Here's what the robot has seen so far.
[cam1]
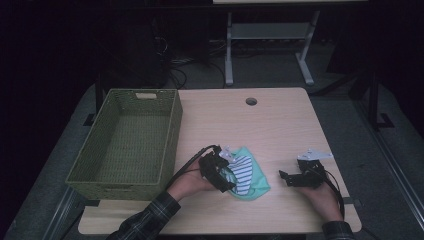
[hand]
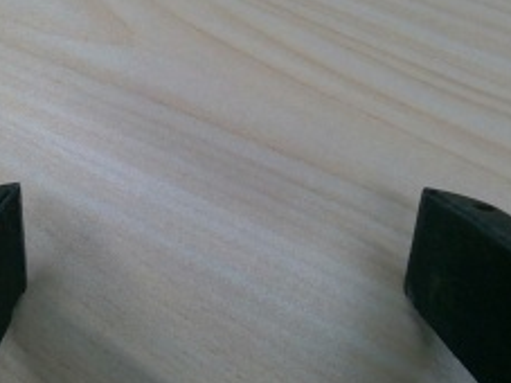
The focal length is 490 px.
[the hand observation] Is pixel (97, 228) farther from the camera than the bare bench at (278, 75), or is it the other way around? The bare bench at (278, 75).
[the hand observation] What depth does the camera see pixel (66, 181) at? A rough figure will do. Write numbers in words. Eleven centimetres.
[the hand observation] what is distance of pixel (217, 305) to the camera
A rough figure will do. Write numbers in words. Ten centimetres.
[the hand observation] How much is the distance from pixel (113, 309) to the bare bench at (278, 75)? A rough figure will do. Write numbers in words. Seven centimetres.
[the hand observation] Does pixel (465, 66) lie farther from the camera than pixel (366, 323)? Yes.
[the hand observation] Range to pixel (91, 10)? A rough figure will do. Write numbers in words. Thirteen centimetres.
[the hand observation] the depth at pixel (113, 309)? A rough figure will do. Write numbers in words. Ten centimetres.
